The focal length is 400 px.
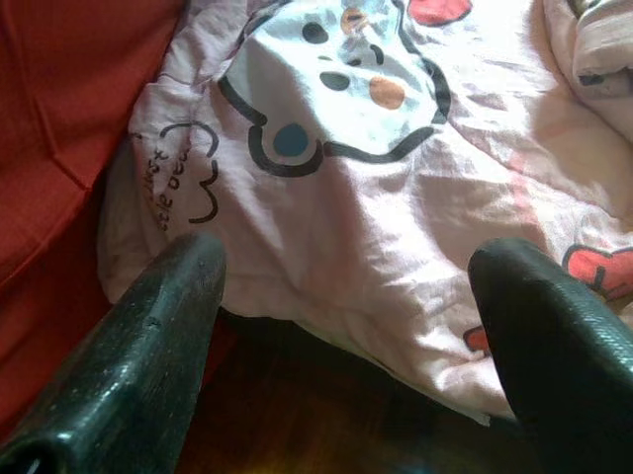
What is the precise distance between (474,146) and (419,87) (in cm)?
6.5

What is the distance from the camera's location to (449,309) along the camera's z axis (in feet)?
0.817

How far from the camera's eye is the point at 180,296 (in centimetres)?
7.2

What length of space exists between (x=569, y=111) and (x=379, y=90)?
13.3 centimetres

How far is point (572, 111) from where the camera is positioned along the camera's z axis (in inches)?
10.90

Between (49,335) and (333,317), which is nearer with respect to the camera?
(333,317)

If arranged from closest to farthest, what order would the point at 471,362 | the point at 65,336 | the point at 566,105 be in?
the point at 471,362 < the point at 566,105 < the point at 65,336

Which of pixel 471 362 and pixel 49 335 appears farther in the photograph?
pixel 49 335

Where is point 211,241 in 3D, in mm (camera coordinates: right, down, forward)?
(-26, 1, 96)

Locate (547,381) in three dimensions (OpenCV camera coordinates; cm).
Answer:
(4.0, 2.5, 7.0)

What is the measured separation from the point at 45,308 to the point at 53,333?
34 millimetres

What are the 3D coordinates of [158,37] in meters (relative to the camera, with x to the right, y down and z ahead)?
(-0.144, -0.182, 0.356)

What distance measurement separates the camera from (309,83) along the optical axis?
28.1cm

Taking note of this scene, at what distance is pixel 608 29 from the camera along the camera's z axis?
0.822ft

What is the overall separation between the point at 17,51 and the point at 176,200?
5.26 inches

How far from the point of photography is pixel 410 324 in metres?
0.246

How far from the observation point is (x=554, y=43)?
0.314 metres

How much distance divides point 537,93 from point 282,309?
0.250 meters

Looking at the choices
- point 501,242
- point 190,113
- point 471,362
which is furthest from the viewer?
point 190,113

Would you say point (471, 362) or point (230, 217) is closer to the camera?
point (471, 362)

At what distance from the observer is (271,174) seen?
0.928 feet

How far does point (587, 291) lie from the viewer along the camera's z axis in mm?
72

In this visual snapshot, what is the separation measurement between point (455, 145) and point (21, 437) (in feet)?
0.896
